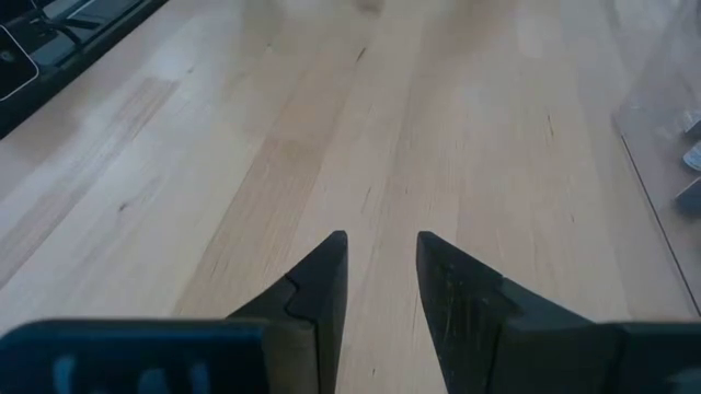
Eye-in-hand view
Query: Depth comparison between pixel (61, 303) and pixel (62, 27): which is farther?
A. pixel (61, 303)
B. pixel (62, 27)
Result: B. pixel (62, 27)
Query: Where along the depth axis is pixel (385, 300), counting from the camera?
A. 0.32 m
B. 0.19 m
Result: B. 0.19 m
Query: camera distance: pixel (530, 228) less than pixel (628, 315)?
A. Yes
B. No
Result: B. No
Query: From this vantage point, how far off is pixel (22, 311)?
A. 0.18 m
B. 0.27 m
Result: A. 0.18 m
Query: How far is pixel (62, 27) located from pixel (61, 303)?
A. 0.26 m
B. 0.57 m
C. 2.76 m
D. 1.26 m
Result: A. 0.26 m
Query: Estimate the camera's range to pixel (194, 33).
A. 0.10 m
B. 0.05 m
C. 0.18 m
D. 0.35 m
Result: D. 0.35 m
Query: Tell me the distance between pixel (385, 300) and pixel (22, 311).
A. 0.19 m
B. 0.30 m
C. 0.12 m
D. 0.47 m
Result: A. 0.19 m
